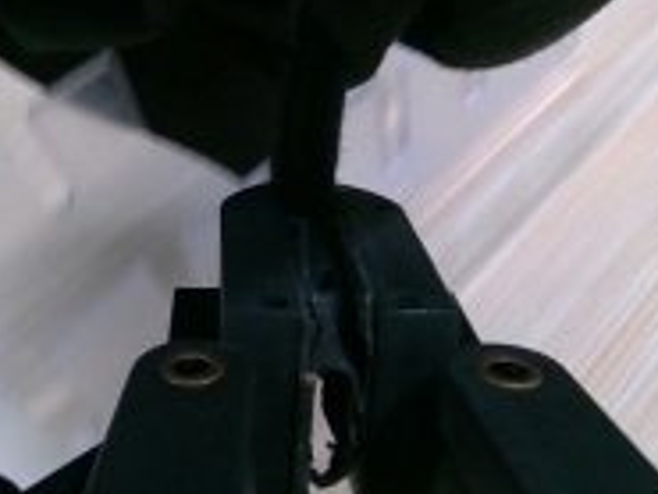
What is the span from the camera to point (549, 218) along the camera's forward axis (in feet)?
0.844

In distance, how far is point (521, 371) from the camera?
3.02 inches

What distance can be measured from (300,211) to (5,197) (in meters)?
0.136

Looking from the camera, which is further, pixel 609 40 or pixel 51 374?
pixel 609 40

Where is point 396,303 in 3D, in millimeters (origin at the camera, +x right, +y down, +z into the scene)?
(7, 6, 82)

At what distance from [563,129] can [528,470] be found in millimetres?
234

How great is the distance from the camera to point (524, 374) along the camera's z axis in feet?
0.251

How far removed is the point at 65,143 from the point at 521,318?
0.468ft

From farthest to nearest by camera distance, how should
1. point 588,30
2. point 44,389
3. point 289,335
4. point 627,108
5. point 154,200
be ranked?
point 588,30, point 627,108, point 154,200, point 44,389, point 289,335

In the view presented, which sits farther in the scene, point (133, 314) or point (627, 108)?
point (627, 108)

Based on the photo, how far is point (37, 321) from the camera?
0.754ft

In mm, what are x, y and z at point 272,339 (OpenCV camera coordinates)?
(-6, 10, 82)

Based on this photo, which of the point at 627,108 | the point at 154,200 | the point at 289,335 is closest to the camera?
the point at 289,335

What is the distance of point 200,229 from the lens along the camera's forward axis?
0.252 metres

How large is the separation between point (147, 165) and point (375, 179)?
76mm

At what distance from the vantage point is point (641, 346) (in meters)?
0.230

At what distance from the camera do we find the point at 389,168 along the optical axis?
26.2cm

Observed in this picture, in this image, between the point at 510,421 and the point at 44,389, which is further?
the point at 44,389

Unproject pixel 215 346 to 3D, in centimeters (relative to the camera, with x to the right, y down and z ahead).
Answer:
(-1.1, 1.0, 7.6)

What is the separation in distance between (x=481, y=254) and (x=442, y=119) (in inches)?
1.94

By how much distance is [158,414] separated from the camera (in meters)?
0.066

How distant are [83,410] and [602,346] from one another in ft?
0.486

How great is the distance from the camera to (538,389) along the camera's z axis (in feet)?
0.242
